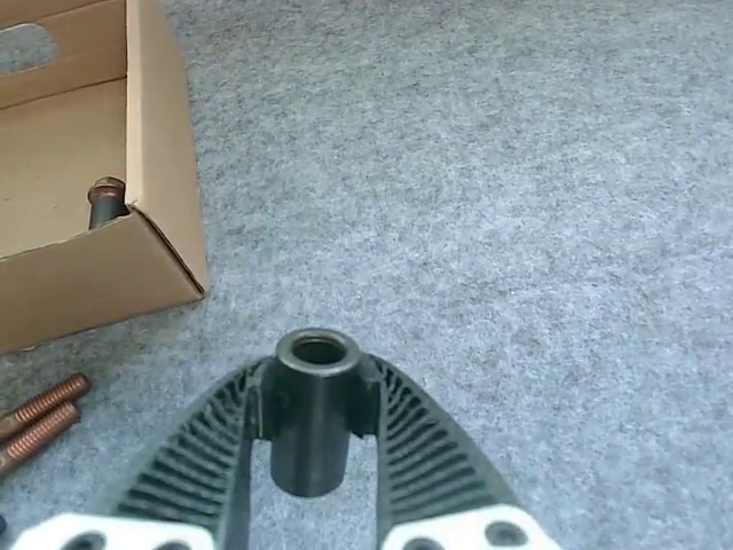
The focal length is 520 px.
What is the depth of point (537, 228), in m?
0.234
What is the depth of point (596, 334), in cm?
20.7
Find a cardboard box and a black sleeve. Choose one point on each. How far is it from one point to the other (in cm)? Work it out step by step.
Cardboard box: at (148, 246), depth ≈ 19.4 cm
Black sleeve: at (313, 441), depth ≈ 11.6 cm
Offset in the image plane ≈ 8.5 cm
Depth offset = 19.4 − 11.6 = 7.8 cm
Total distance = √(offset in the image plane² + depth offset²) = √(8.5² + 7.8²) = 11.5 cm
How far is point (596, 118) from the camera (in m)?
0.264
